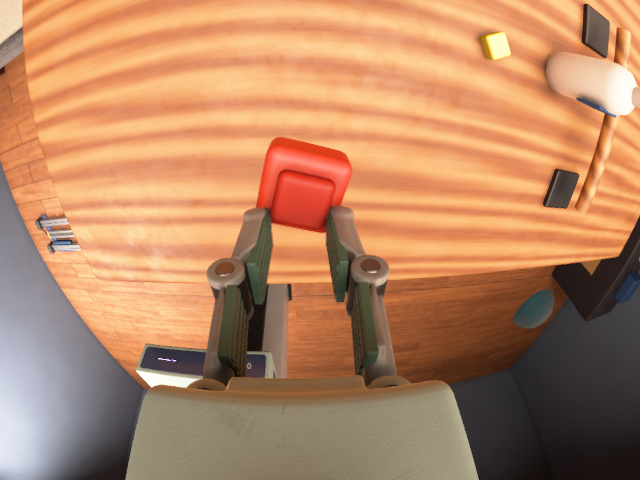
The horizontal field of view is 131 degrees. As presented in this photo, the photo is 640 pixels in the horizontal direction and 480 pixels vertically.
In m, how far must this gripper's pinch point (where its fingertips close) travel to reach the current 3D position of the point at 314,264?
0.365

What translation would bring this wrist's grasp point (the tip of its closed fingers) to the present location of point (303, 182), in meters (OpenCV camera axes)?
(0.003, -0.027, -0.012)

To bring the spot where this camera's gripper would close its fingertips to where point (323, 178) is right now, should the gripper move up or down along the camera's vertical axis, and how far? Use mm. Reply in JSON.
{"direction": "up", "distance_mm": 30}

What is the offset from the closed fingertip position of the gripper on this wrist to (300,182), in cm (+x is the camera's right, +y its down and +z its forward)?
(0.2, -2.7, -1.2)

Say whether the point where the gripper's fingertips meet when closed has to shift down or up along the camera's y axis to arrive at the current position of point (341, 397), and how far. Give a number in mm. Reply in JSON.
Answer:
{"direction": "down", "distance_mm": 31}

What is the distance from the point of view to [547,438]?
1.849 m

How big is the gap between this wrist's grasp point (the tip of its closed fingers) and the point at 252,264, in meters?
0.035

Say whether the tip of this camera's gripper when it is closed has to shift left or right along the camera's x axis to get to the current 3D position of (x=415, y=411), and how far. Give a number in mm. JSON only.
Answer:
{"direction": "right", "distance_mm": 30}

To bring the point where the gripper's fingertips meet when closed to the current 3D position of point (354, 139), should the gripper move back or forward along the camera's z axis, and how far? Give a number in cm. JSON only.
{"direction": "forward", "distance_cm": 23.3}

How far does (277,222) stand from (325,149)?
0.151 ft

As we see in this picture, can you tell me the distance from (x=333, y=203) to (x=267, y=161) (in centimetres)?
3.9

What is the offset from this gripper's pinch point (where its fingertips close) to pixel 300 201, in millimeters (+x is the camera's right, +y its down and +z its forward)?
(1, -19, -6)

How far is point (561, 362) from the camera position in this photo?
1987 millimetres

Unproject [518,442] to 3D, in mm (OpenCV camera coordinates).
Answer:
(2275, 2321, 2023)

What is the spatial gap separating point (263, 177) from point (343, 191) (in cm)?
4.1

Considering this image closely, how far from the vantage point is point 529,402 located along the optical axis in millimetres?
2338

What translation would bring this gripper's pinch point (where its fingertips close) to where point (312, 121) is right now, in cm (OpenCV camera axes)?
(0.0, -16.0, 21.5)

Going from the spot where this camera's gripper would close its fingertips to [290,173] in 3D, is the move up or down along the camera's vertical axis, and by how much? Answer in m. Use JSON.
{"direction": "up", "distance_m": 0.031}

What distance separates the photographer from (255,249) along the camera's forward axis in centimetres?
11.2

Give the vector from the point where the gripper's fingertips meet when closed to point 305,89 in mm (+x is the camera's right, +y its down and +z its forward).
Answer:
(-8, -195, 188)
